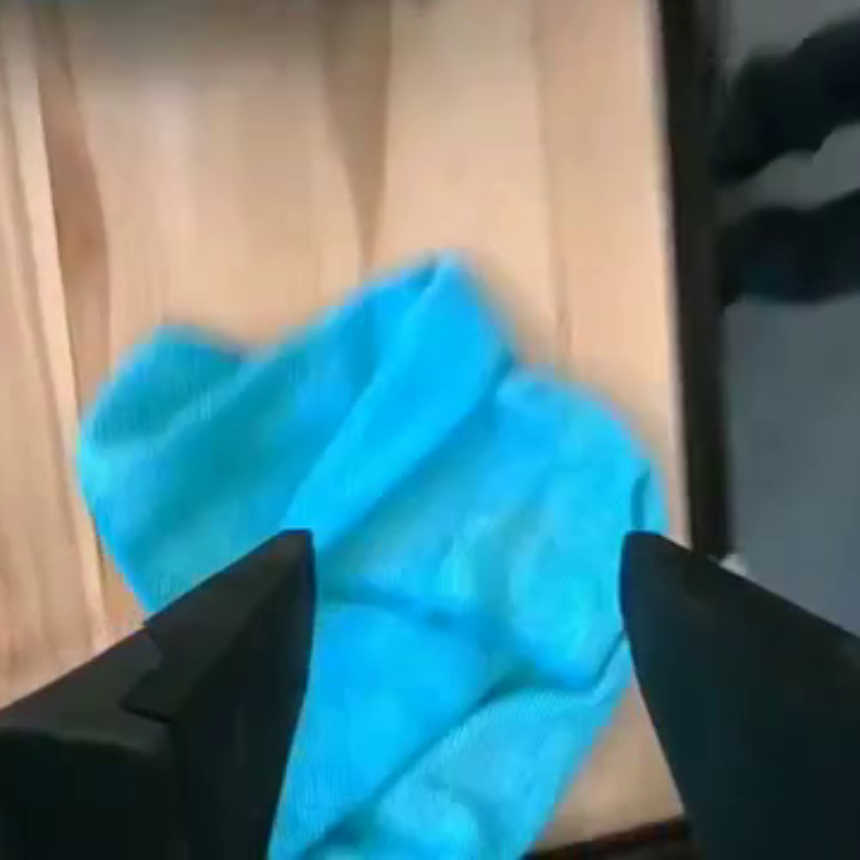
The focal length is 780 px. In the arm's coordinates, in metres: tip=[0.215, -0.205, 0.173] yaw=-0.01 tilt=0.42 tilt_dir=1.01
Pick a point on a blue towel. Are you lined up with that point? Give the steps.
Blue towel: pixel (371, 433)
Spot straight below the gripper: (325, 492)
Offset right in the picture: about 0.016 m
Offset up in the picture: about 0.021 m
Picture right, in the arm's axes = (cos(yaw), sin(yaw)) = (cos(-0.01), sin(-0.01)) = (1.000, -0.010)
Picture up, in the arm's axes = (-sin(yaw), cos(yaw)) = (0.010, 1.000)
Move = offset right * picture right + offset up * picture up = 0.016 * (1.000, -0.010) + 0.021 * (0.010, 1.000) = (0.016, 0.021) m
Target = tip + move = (0.215, -0.205) + (0.016, 0.021) = (0.231, -0.184) m
Length of the move = sqrt(0.016^2 + 0.021^2) = 0.026 m
Lined up (within 0.02 m)? 0.026 >= 0.02, so no
